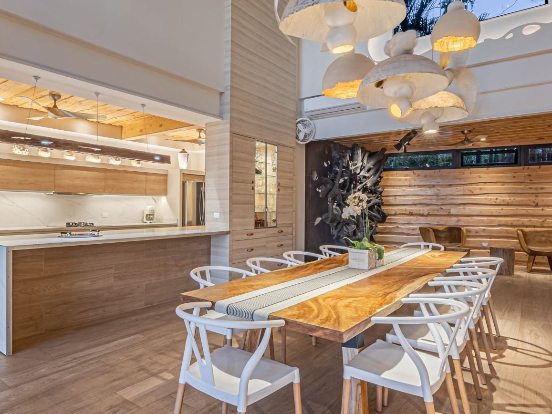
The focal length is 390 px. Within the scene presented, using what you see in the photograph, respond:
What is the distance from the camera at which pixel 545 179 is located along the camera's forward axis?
27.5ft

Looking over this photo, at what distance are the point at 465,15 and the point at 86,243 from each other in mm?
3531

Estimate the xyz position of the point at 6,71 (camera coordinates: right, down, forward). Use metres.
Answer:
(-2.41, -1.21, 3.20)

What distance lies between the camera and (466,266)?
328 centimetres

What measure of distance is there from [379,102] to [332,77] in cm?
43

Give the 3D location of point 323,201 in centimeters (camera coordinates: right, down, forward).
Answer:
(83, -10, 715)

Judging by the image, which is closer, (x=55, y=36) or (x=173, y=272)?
(x=55, y=36)

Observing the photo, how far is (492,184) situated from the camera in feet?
29.0

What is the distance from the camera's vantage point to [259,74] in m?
5.87

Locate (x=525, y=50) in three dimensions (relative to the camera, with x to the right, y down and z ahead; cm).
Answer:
(300, -191, 507)

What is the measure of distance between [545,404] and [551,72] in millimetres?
4011

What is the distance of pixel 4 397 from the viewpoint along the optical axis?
2.26 meters

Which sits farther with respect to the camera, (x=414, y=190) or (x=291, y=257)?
(x=414, y=190)

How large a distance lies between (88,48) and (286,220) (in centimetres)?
398

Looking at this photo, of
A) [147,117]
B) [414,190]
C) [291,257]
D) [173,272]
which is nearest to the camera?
[291,257]

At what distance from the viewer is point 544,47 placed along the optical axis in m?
4.99

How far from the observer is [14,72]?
3228 mm

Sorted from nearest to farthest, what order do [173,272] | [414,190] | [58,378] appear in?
[58,378], [173,272], [414,190]

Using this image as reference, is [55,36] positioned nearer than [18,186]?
Yes

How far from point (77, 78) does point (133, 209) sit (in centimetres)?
453

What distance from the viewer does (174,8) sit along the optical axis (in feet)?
14.6

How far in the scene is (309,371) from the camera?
115 inches

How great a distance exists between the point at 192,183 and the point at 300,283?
5783 millimetres
